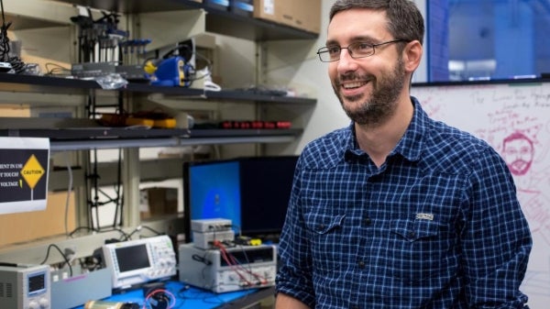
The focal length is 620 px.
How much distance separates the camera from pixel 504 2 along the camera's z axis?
3391 mm

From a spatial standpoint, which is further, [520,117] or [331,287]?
[520,117]

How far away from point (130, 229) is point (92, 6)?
100cm

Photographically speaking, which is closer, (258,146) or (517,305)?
(517,305)

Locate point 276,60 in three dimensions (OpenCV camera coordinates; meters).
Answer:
(0.01, -0.56, 3.68)

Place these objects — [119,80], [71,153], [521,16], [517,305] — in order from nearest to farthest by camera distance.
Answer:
[517,305] → [119,80] → [71,153] → [521,16]

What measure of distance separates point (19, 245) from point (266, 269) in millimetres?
1007

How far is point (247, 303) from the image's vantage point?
8.09 ft

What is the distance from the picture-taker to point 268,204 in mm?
3254

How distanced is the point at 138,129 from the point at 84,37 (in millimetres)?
487

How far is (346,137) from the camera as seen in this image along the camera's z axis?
1.48 meters

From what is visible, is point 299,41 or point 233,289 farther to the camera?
point 299,41

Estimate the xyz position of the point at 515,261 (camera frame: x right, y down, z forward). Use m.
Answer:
(0.48, 0.21, 1.22)

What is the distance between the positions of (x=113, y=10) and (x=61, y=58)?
12.0 inches

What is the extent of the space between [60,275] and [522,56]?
259 cm

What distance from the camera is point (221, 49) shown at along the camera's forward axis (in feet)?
12.3

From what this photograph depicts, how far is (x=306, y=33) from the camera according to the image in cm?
340

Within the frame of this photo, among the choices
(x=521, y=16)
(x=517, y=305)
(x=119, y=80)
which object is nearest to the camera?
(x=517, y=305)

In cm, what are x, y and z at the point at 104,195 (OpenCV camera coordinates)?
(-76, 18, 276)

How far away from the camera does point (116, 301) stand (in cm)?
235

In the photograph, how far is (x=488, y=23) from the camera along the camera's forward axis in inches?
136

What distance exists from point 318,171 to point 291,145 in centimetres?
216

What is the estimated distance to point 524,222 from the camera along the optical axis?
1273mm
